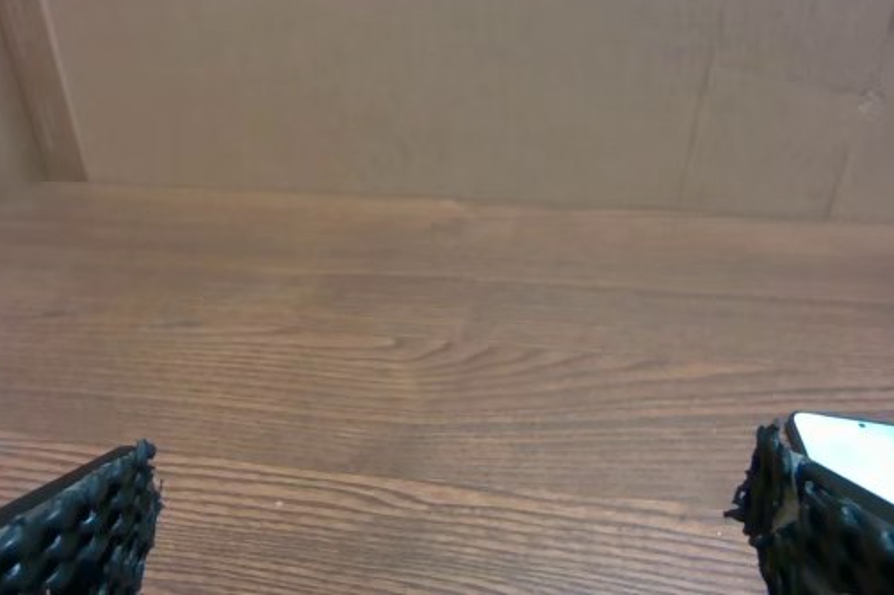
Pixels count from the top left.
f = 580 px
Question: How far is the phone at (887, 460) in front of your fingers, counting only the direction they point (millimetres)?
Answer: 158 millimetres

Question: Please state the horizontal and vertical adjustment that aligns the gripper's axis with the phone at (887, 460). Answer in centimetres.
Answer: right: 24.0 centimetres and down: 14.8 centimetres

